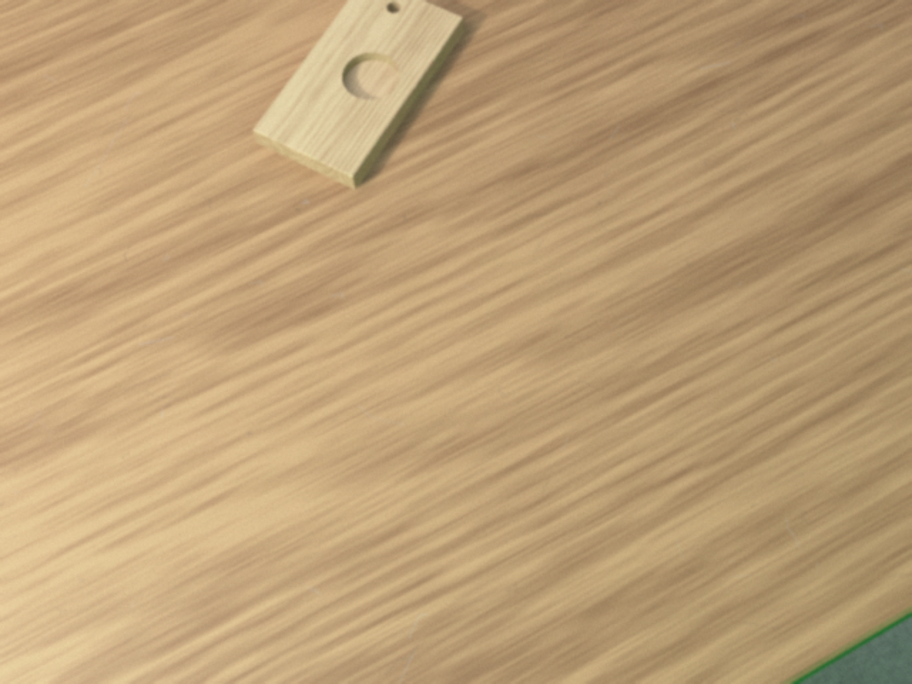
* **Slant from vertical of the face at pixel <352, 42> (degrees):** 90
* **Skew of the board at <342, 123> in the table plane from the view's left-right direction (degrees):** 60
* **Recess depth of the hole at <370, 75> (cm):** 0.7
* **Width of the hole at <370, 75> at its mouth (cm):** 3.0
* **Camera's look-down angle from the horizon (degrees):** 65
